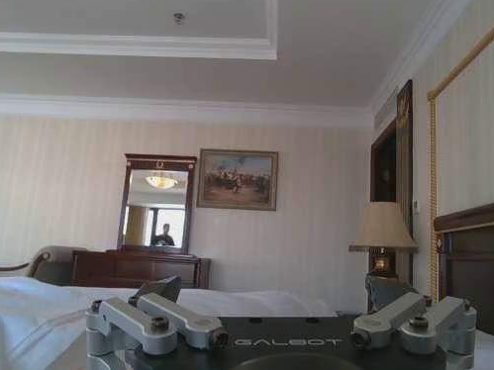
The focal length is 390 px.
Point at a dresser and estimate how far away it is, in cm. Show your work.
Position in the image: (114, 268)
Edge pixels: (73, 268), (209, 270)
Span in the image = √((209 − 73)² + (270 − 268)²) = 136 px
Real span ≈ 119.8 cm
Depth = focal length × real span / span in the image = 390 × 119.8 / 136 = 343.5 cm
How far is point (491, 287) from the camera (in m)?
1.571
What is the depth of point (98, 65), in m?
3.407
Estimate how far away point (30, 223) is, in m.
3.996
